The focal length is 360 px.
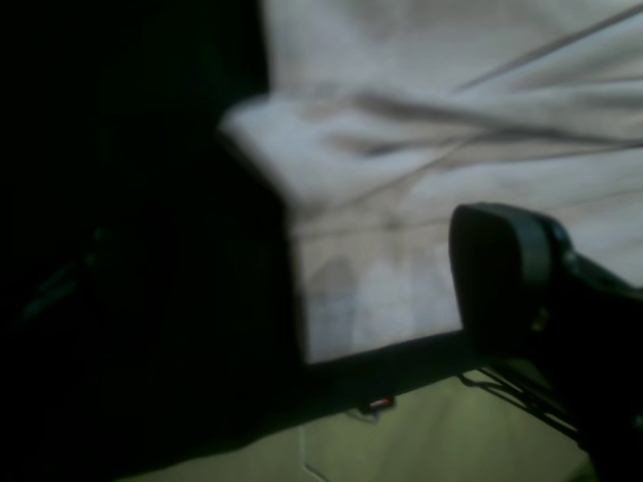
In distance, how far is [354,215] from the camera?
0.171m

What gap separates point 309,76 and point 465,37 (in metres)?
0.085

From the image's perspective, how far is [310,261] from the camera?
0.552 ft

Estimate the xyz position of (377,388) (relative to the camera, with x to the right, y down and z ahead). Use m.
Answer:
(0.028, 0.073, 0.180)

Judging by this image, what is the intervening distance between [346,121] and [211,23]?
0.070 m

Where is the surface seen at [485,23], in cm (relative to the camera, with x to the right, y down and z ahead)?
(8.3, -11.0, 18.4)

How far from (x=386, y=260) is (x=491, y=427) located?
123.0cm

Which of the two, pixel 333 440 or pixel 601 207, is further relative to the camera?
pixel 333 440

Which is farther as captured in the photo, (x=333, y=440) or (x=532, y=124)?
(x=333, y=440)

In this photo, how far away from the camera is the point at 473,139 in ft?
0.607

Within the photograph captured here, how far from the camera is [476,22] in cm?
18.3

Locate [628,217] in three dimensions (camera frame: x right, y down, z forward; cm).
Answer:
(16.4, -1.3, 19.2)

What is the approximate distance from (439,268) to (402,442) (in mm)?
1065

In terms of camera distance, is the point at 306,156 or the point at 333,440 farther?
the point at 333,440

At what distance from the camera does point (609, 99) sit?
201 millimetres

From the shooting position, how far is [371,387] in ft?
0.588

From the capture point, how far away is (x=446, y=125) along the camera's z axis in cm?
18.1

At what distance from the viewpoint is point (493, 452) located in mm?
1147

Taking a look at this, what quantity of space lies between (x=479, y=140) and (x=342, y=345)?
0.124 metres

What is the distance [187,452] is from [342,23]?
0.669ft

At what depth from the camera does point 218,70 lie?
0.155 meters
